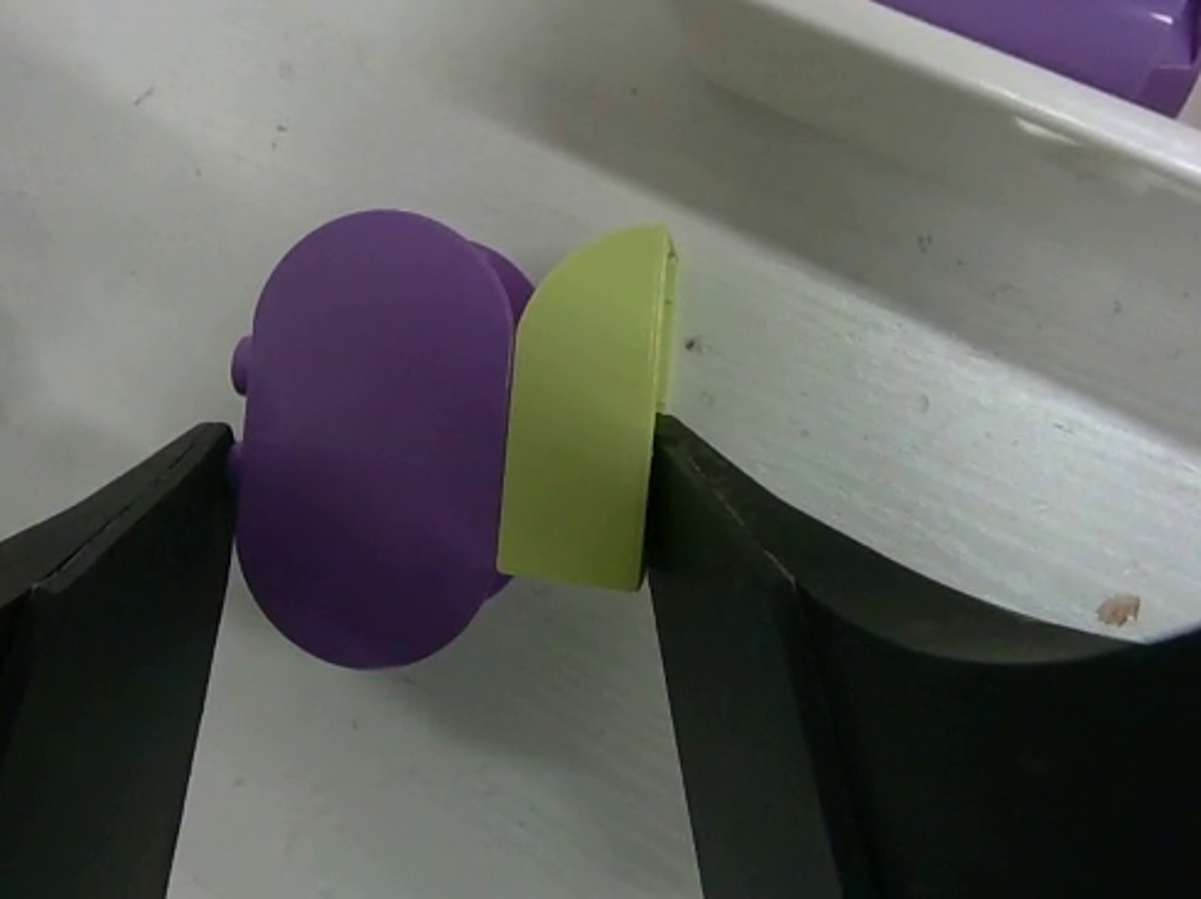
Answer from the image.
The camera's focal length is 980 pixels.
[request] Next: overall length of the yellow-green block near (593, 359). (in millimetres)
[reply] Somewhere around 45 mm.
[request] Jaw opening for the yellow-green block near (593, 359)? (in millimetres)
[reply] Something like 19 mm.
[request] Measure the width of the purple lego near (374, 364) from the image. (in millimetres)
[reply] The purple lego near (374, 364): about 37 mm.
[request] Checking: how far is the purple lego near (374, 364) from my camera right now? (in millimetres)
[reply] Approximately 131 mm.
